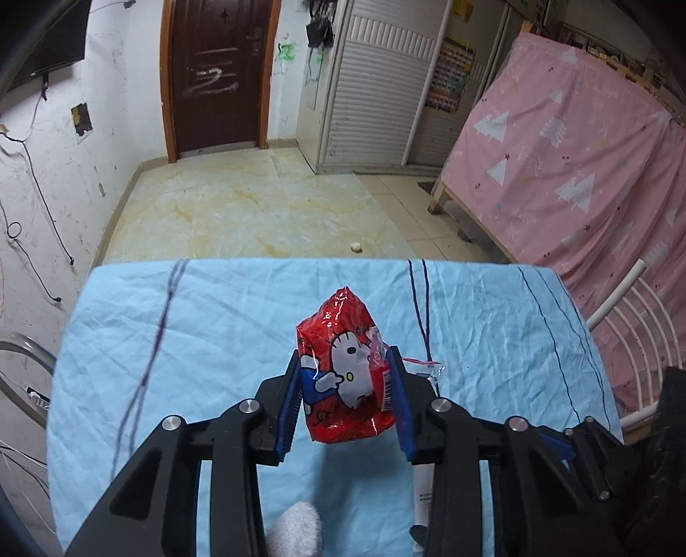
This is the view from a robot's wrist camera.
Which side edge of the image, left or right, would the light blue cloth located at (236,312) reach if pushed sideways along the longest route out? Answer in JSON.
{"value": "right"}
Suppose the planner mirrors the frame horizontally. Which side, left or right, holds the light blue cloth located at (236,312)? Answer in JSON.
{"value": "right"}
